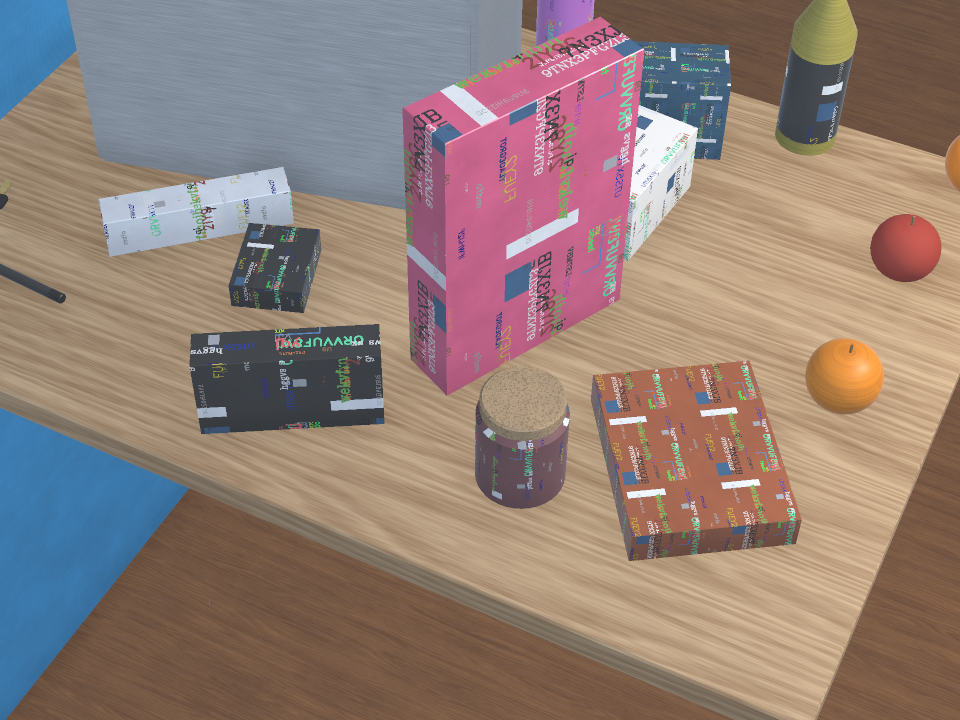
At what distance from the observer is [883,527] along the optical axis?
1.412 meters

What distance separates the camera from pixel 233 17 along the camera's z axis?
5.082ft

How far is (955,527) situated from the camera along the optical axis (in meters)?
2.528

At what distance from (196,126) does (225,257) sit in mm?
139

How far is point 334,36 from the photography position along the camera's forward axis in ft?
5.047

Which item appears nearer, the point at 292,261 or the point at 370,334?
the point at 370,334

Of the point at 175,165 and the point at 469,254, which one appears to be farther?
the point at 175,165

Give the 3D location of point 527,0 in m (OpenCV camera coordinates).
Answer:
(0.097, -0.736, 3.435)

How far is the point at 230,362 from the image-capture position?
1.412 meters

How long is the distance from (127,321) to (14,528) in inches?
26.77

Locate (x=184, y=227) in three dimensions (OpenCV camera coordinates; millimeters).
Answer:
(-286, -128, 1625)

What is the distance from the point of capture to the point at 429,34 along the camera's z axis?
1512mm

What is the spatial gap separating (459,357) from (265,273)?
21.8 centimetres

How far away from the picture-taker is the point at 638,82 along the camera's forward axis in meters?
1.400

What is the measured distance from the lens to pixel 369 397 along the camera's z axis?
1.456 meters

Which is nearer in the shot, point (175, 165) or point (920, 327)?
point (920, 327)

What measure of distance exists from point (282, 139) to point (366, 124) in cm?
9.4
